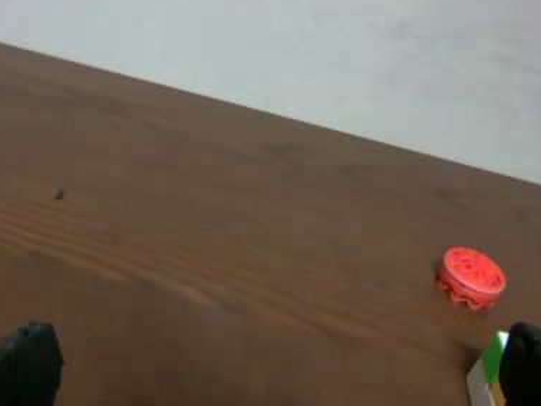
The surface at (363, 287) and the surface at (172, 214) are 0.169 metres apart.
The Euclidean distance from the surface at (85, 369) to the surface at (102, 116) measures 0.315 metres.
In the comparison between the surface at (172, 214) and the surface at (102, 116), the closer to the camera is the surface at (172, 214).
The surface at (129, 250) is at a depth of 0.352 metres.
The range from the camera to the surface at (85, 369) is 0.268 metres.
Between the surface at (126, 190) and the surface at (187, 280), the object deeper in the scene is the surface at (126, 190).
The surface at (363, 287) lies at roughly 0.374 metres from the camera.
